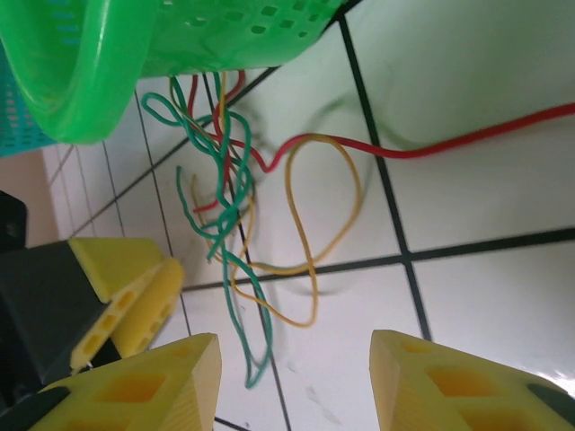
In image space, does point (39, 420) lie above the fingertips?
No.
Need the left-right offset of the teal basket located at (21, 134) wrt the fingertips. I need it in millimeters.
Left: 283 mm.
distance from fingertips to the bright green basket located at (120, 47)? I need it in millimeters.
Around 80 mm.
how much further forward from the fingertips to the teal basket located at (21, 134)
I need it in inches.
Around 12 in.
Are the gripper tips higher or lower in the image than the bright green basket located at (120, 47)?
Lower.
